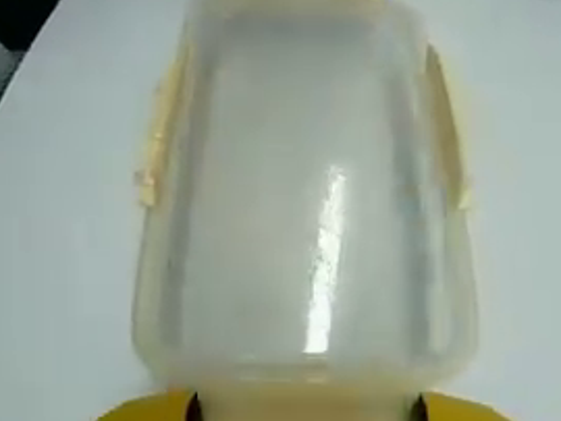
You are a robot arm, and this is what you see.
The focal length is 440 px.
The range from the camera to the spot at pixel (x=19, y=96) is 216 millimeters.
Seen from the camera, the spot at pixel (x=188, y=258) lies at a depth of 181 millimeters.
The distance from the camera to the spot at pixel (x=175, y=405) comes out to 102 millimeters.
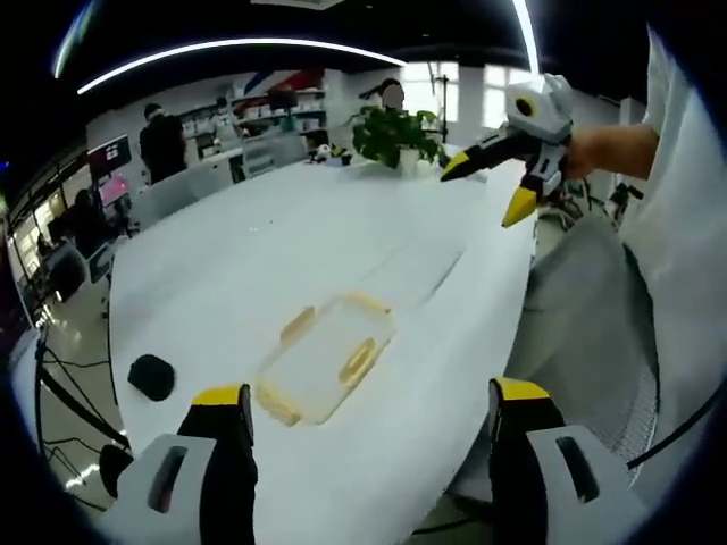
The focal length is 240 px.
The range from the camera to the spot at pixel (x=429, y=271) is 412 millimeters.
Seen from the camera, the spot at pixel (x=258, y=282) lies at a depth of 398 millimeters.
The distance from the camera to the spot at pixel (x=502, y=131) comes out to 236 millimeters.
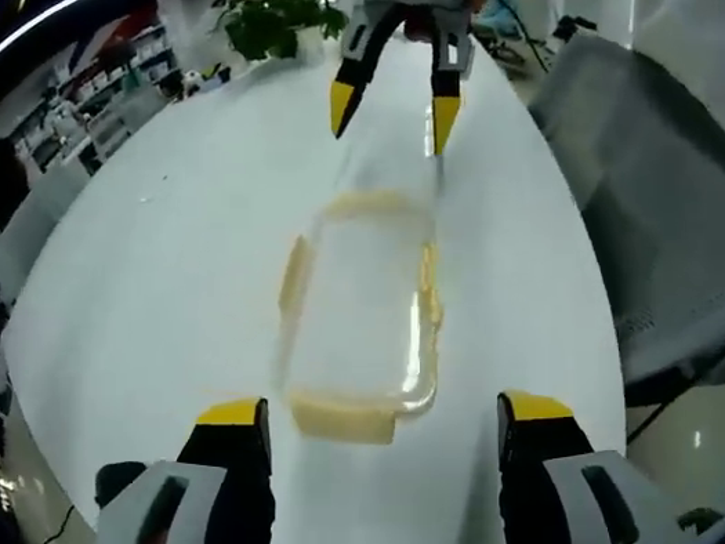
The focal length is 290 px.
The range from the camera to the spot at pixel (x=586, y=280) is 190 millimeters.
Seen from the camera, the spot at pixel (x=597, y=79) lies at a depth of 230 millimeters.
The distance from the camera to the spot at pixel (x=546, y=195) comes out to 250 millimeters.
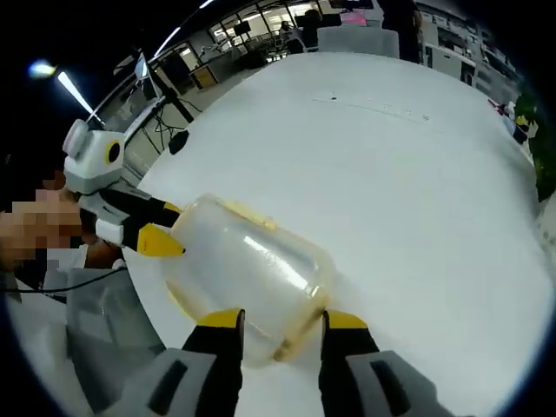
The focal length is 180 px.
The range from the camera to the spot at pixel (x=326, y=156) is 263 millimeters.
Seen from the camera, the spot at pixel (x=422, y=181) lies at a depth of 193 millimeters.
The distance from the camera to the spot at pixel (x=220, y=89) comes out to 2942 millimeters.
